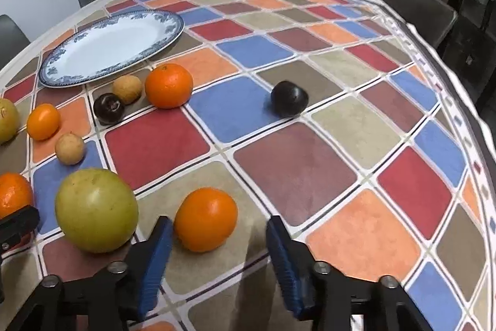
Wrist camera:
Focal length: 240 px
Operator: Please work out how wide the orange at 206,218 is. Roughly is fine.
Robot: The breadth of the orange at 206,218 is about 29 millimeters.
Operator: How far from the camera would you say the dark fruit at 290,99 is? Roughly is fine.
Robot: The photo places the dark fruit at 290,99 at a depth of 172 millimeters.
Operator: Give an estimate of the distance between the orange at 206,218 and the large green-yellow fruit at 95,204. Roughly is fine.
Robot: A straight line from the orange at 206,218 to the large green-yellow fruit at 95,204 would be 54 millimeters long.
